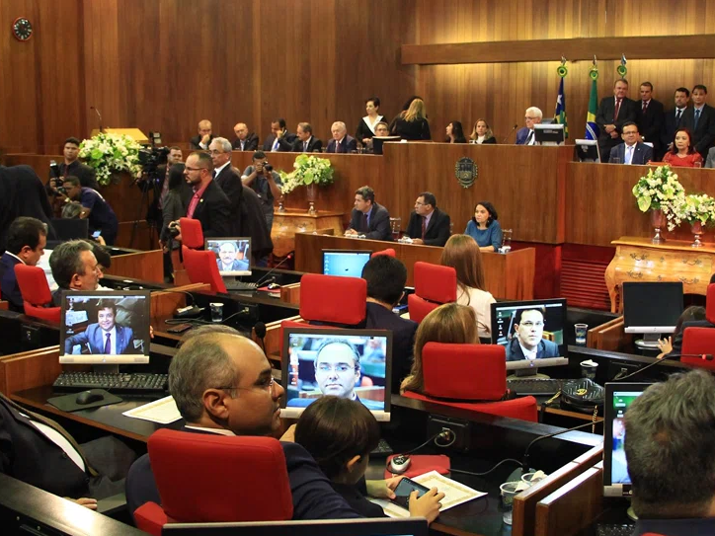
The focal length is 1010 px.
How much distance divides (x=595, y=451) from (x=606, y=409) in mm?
177

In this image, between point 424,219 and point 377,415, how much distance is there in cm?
581

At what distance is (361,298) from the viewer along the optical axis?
5240mm

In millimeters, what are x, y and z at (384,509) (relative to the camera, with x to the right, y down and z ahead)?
(86, 763, 3171)

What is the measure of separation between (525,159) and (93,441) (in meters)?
6.47

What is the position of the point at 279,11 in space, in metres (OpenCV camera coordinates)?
(-1.09, -3.62, 14.21)

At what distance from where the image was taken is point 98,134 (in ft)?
42.0

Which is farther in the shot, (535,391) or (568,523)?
(535,391)

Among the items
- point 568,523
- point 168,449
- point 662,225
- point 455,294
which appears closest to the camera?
point 168,449

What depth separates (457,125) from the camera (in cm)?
1231

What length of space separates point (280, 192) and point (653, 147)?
422cm

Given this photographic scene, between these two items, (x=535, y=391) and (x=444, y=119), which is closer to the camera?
(x=535, y=391)

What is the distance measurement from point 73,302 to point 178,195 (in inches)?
161

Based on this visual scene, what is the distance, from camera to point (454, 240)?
19.7 ft

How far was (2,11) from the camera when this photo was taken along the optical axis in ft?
44.3

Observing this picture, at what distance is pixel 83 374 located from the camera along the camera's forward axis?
4868 mm

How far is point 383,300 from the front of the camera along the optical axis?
5.27m

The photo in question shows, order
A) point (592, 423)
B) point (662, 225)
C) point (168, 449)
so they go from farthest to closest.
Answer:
point (662, 225) > point (592, 423) > point (168, 449)

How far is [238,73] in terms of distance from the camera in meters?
14.3

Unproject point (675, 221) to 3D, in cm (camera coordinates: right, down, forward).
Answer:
(286, -42, 900)

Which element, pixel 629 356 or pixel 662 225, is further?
pixel 662 225

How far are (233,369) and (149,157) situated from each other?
993 centimetres

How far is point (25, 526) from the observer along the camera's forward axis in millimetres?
2644
